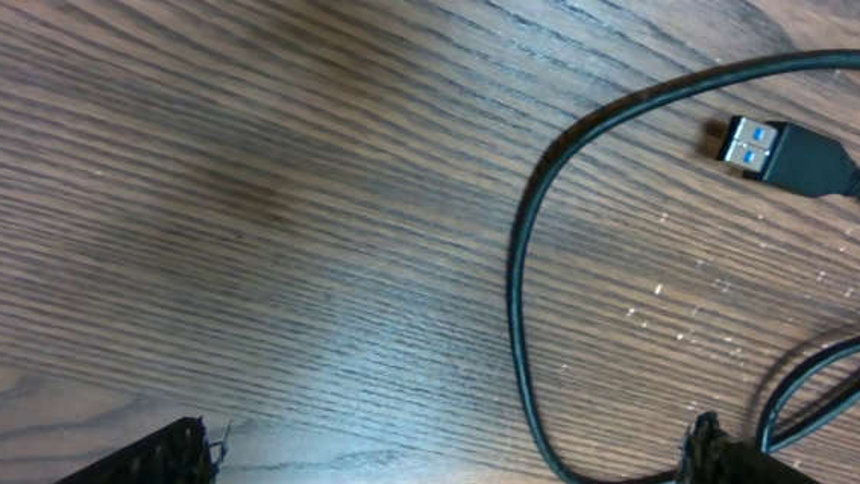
Compute the displacement from the fingertips to the plug near 787,157 in the end-effector frame.
For the jaws to reach the plug near 787,157, they need to travel 88 millimeters to the right, 44 millimeters up and 57 millimeters forward.
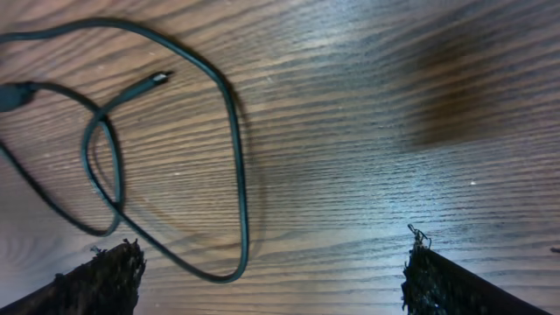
Compute the displacement from the fingertips to the small plug near 16,92 in the end-effector frame.
For the jaws to reach the small plug near 16,92, they need to travel 177 millimeters to the left, 32 millimeters up and 117 millimeters forward.
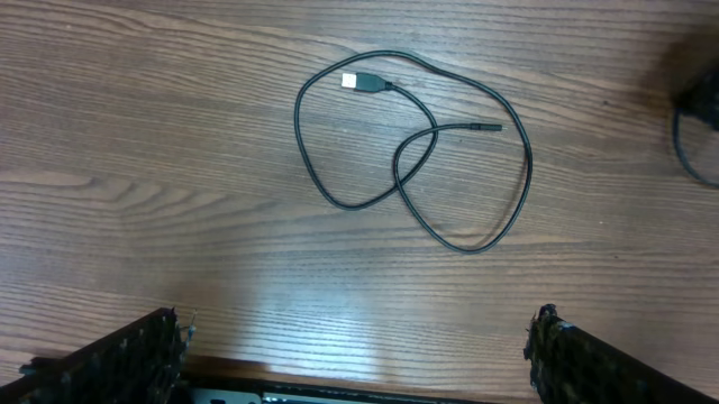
Compute the displacement from the fingertips to the USB plug near 363,82 in the end-effector frame.
For the jaws to reach the USB plug near 363,82, they need to travel 3 millimeters to the right, 23 millimeters up and 287 millimeters forward.
